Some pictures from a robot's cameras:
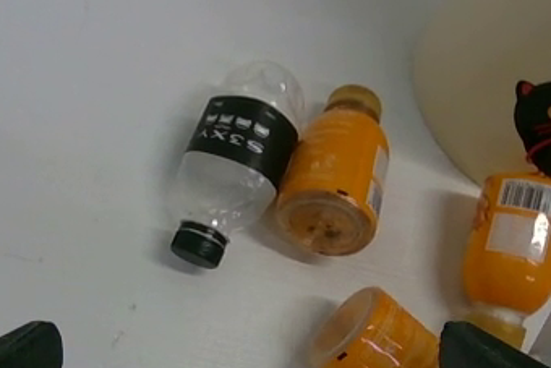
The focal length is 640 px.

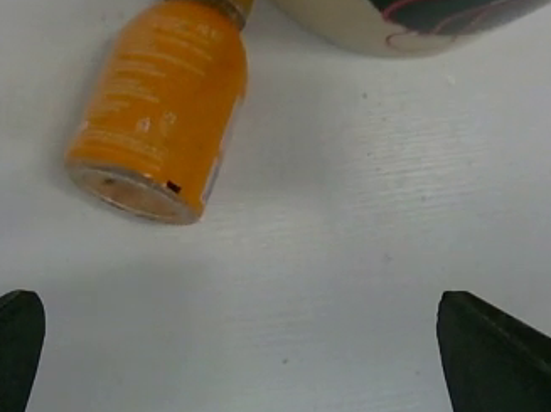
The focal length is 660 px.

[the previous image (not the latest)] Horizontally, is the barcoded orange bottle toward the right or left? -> Right
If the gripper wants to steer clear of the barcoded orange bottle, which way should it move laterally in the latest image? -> Right
